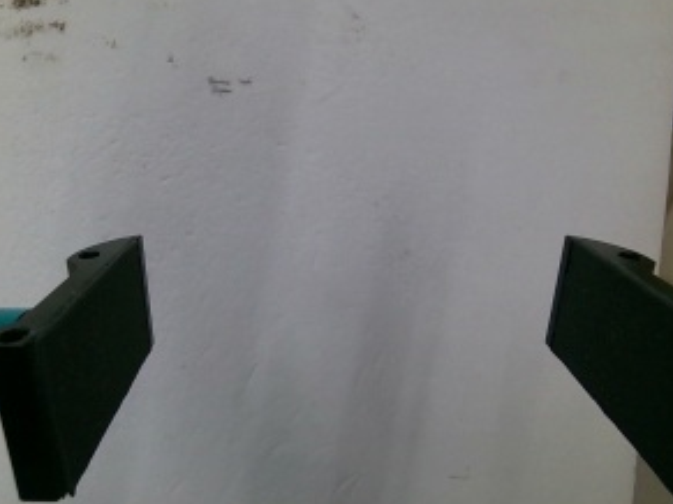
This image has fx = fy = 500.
The camera depth at point [549, 70] is 184mm.
The camera is separated from point [135, 139] by 181mm.
Point [227, 183] is at a depth of 182mm.
Going straight from point [135, 139] to point [209, 267] covers 55mm.
Point [632, 199] is at a depth of 184mm.
The distance from the camera to point [135, 486] is 180mm.
